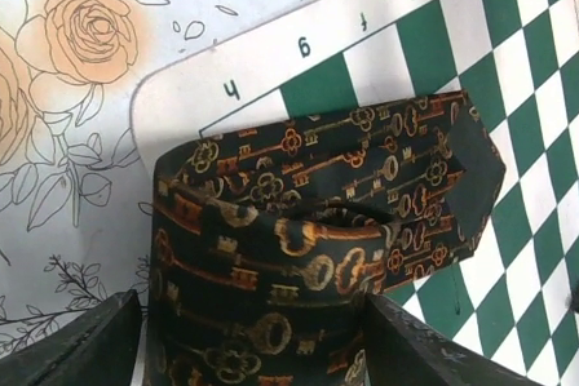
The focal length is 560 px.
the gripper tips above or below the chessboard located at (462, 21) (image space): below
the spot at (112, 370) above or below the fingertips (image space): below
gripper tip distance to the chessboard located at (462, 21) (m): 0.196
